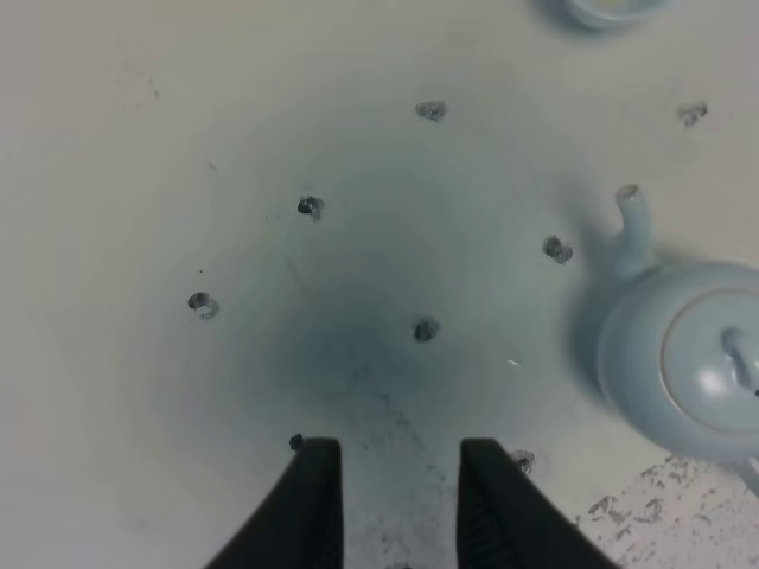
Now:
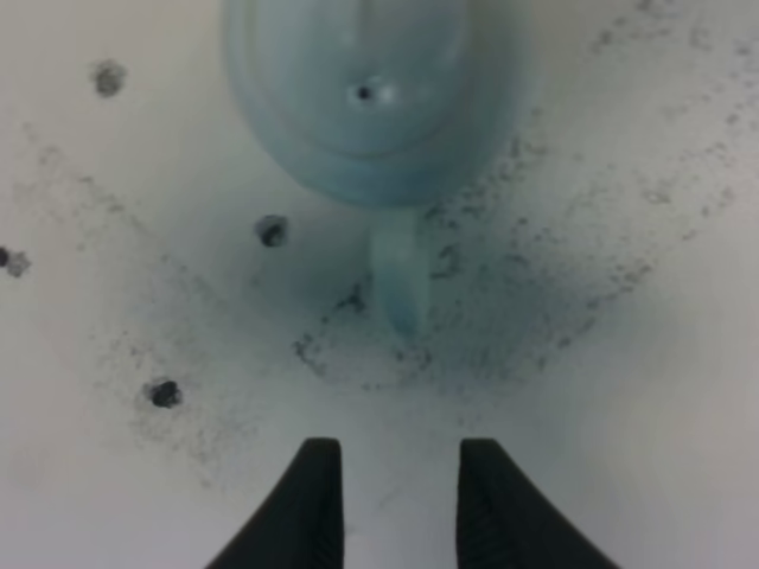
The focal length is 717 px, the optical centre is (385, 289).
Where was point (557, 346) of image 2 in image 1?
out of view
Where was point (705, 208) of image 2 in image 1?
out of view
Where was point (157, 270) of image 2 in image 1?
[422, 477]
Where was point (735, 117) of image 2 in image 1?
out of view
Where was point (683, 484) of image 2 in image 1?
out of view
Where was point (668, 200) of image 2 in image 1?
out of view
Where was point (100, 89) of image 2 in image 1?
[412, 336]
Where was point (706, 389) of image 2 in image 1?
out of view
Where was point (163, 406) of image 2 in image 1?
out of view
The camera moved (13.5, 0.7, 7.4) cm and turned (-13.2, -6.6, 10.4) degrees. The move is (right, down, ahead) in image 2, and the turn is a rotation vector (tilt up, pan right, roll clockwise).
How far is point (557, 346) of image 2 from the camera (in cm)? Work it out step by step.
In image 1: out of view, so can't triangulate
Depth ≈ 22.3 cm
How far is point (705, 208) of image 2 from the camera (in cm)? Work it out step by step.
In image 1: out of view, so can't triangulate
Depth ≈ 20.9 cm
